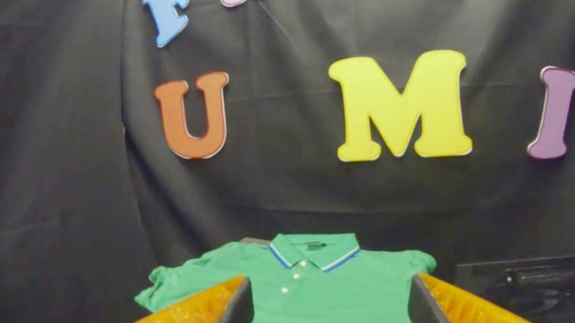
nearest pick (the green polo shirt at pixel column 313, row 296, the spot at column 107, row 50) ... the green polo shirt at pixel column 313, row 296
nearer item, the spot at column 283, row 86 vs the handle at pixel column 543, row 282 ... the handle at pixel column 543, row 282
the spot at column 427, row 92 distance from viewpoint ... 743 mm
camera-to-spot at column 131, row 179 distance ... 1146 mm
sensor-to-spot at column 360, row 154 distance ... 847 mm
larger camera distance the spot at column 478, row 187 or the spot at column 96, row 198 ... the spot at column 96, row 198
